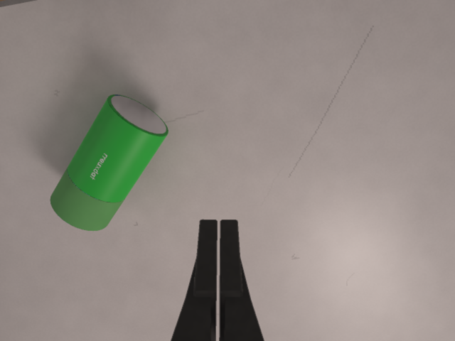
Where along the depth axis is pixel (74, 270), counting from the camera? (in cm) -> 20.7 centimeters
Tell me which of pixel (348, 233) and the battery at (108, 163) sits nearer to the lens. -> the battery at (108, 163)
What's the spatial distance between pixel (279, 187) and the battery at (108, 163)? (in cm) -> 7.7 centimeters
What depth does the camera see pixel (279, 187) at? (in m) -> 0.191 meters
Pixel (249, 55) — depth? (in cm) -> 16.6 centimeters
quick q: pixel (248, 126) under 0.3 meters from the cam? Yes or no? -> yes
